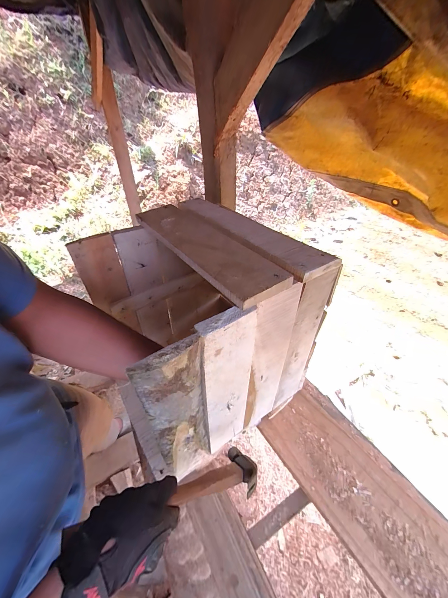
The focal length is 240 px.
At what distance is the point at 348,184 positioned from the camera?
829mm

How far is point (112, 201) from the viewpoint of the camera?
2515 mm

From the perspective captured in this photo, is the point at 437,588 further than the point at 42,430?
Yes

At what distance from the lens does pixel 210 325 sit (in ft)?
0.975

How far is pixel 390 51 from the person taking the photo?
61.0 centimetres

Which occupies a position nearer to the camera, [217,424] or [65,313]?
[65,313]

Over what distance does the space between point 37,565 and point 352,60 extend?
123.4cm

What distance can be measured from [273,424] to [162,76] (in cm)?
157.7

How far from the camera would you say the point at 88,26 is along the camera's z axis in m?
1.261

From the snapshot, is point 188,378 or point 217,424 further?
point 217,424

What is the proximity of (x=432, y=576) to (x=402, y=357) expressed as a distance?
2.006m

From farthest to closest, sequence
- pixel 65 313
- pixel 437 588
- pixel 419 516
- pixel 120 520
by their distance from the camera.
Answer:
pixel 419 516, pixel 437 588, pixel 65 313, pixel 120 520

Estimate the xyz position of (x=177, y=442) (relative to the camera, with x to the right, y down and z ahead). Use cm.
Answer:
(-7.6, 23.6, 39.6)

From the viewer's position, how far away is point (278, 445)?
1.888 feet

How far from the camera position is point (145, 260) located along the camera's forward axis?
0.585 meters

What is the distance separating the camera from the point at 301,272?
0.346 m

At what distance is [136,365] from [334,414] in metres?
0.604

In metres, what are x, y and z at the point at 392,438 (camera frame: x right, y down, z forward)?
(1.278, 1.054, 1.825)

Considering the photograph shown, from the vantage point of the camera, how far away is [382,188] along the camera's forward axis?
0.757 meters

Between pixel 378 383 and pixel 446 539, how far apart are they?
1781 millimetres

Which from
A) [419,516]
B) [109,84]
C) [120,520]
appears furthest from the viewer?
[109,84]

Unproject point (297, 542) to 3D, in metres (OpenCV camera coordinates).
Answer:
(0.309, 1.017, 1.006)

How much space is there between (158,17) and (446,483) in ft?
9.440
